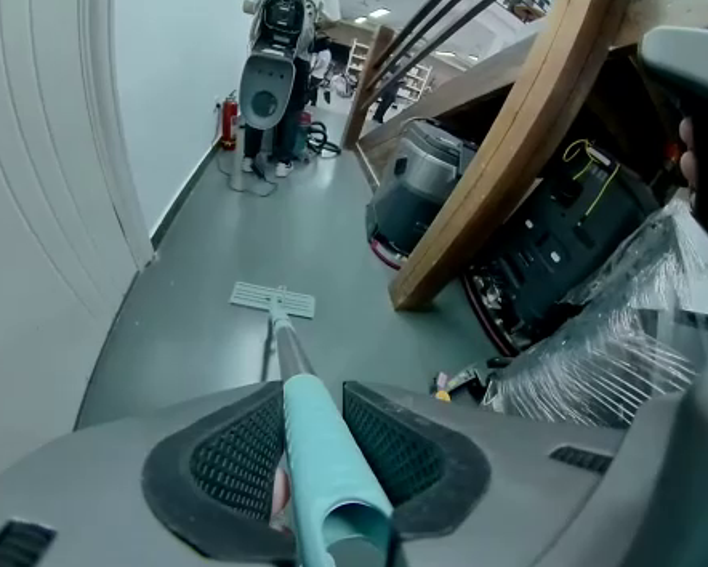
The estimated depth of the point at column 207, row 364 from the camera is 87.4 cm.
The range from the camera to the upright grey machine located at column 265, row 93 is 126.1 cm.
The depth gap between the point at column 225, row 357 and the farther point at column 446, row 314 is 62.2 cm.
The camera is separated from the point at column 393, row 281 by 147.7 cm.
Looking at the point at column 418, row 152 and the point at column 503, row 109, the one further back is the point at column 418, row 152.
